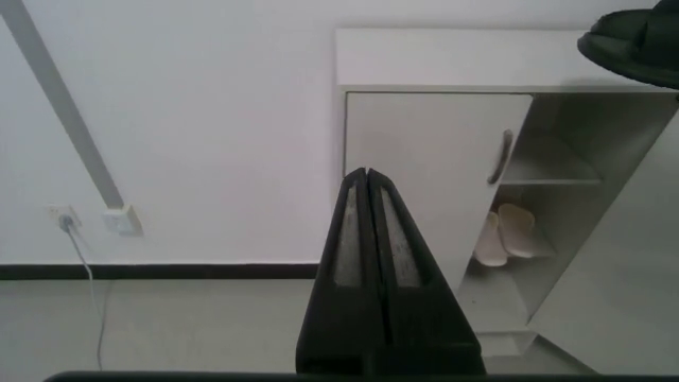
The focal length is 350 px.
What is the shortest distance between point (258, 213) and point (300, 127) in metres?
0.283

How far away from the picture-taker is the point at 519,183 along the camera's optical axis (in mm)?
612

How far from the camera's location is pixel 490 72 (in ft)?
1.484

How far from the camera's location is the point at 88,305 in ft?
3.323

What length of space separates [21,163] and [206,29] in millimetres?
571

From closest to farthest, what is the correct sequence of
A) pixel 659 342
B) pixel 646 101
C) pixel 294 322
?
pixel 646 101
pixel 659 342
pixel 294 322

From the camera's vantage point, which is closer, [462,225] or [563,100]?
[462,225]

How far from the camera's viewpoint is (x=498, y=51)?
1.718 feet

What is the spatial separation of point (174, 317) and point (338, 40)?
86.7 centimetres

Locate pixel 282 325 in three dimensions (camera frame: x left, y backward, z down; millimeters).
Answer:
(156, -971, 362)

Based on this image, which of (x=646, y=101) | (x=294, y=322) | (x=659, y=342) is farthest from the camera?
(x=294, y=322)

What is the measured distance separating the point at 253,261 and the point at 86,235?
45.4 cm

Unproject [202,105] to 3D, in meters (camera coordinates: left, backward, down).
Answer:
(0.281, -0.717, -0.184)

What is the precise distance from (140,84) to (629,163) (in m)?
0.882

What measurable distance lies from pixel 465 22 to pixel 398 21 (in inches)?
4.85

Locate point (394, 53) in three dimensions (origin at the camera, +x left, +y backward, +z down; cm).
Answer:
(-7.9, -49.9, -20.3)

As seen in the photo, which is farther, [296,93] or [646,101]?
[296,93]

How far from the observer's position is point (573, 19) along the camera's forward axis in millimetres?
638

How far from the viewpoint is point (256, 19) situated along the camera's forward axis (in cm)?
61.8

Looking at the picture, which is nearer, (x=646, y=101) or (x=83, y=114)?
(x=646, y=101)

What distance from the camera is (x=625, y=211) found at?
1.885 ft

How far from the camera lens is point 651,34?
24.5 cm

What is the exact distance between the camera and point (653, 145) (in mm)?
513
